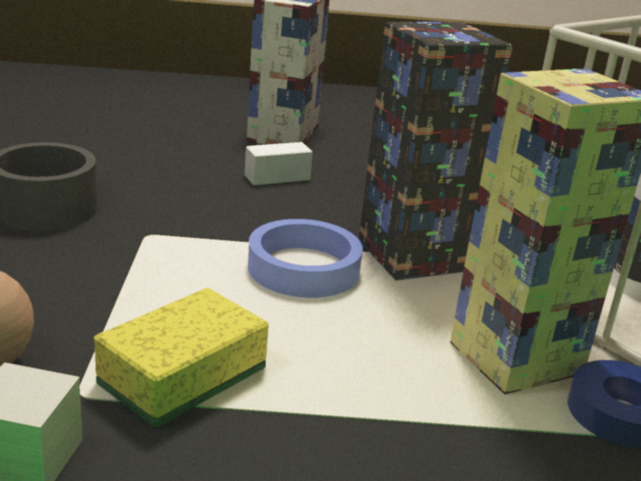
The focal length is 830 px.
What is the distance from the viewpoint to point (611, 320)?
24.47 inches

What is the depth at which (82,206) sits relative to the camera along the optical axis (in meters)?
0.740

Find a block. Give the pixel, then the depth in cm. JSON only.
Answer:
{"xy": [278, 163], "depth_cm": 85.7}

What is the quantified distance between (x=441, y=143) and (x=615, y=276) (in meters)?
0.206

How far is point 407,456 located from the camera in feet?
1.660

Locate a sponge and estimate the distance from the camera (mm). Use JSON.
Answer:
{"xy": [180, 354], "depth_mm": 513}

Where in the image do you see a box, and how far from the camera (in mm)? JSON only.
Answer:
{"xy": [429, 144], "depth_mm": 650}

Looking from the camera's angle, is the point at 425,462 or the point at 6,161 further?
the point at 6,161

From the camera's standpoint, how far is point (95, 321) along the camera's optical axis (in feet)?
1.991

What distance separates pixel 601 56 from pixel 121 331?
94.5 cm

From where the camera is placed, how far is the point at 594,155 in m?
0.503

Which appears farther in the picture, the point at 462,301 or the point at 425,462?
the point at 462,301

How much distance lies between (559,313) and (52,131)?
63.3cm

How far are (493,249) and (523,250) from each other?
0.031 meters

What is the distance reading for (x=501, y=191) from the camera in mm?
543

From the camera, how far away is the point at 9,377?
46.7 centimetres

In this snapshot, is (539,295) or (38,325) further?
(38,325)

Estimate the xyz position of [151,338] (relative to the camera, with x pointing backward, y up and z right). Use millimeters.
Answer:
(-526, -62, -107)

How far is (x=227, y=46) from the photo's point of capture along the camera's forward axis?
1188mm

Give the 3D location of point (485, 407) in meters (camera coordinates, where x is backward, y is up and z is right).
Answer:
(-0.555, -0.112, 0.110)
